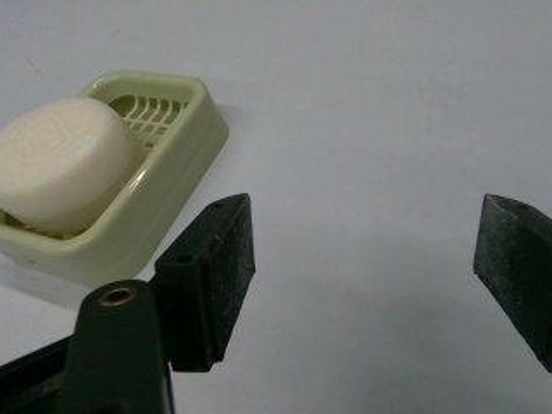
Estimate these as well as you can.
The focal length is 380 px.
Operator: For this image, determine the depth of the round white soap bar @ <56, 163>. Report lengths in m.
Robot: It's 0.160 meters away.
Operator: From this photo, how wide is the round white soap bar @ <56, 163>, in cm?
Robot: I'd say 6.2 centimeters.
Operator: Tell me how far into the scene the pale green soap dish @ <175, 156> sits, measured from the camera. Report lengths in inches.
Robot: 7.5 inches.
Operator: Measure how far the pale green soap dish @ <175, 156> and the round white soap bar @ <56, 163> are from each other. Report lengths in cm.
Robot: 5.0 centimeters or so.
